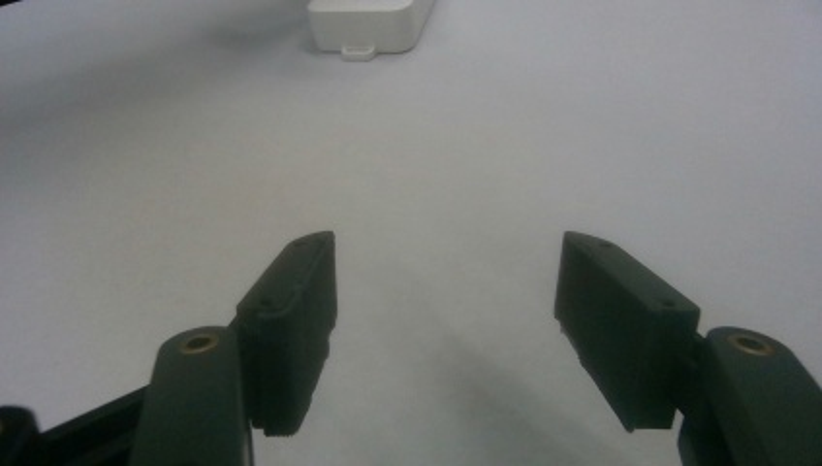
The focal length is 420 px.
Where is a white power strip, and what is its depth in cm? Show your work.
Location: (361, 28)
Edges: (313, 30), (421, 30)
Apparent size = 421 - 313 = 108 px
Real size: about 7.1 cm
Depth = focal length * real size / apparent size = 420 * 7.1 / 108 = 27.6 cm
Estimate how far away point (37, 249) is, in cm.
19.0
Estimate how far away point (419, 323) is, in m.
0.15
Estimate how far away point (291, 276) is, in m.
0.08
